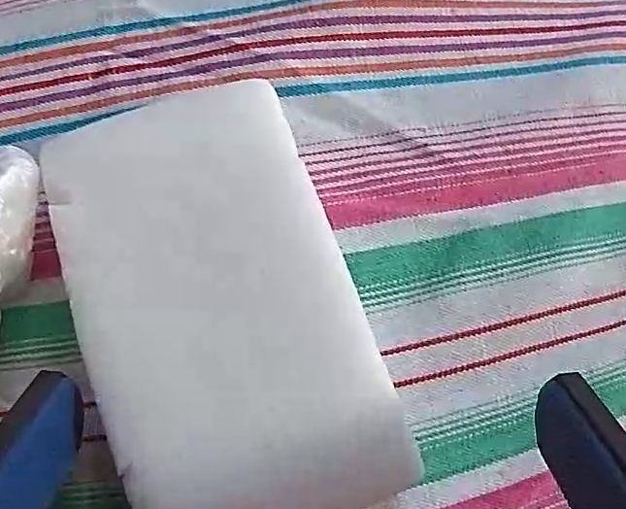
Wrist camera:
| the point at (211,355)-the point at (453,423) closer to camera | the point at (211,355) |
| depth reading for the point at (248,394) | 11.1cm |
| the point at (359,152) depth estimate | 15.1cm |
